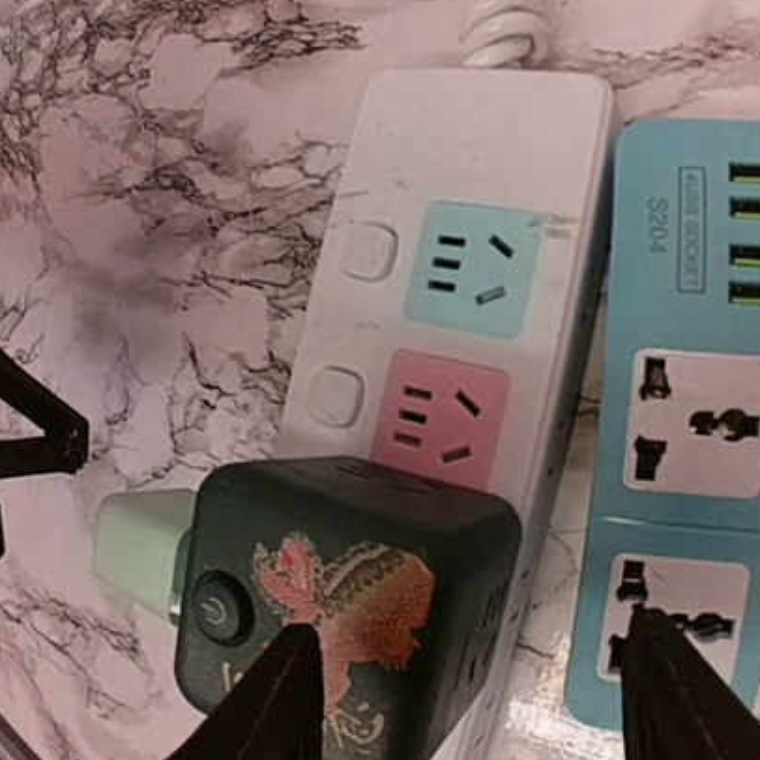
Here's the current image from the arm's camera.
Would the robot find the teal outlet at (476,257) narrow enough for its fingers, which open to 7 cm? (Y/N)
Y
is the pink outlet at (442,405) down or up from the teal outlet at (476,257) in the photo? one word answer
Down
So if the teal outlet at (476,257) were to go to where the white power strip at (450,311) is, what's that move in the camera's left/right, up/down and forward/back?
Left by 0.7 cm; down by 1.4 cm; forward by 0.0 cm
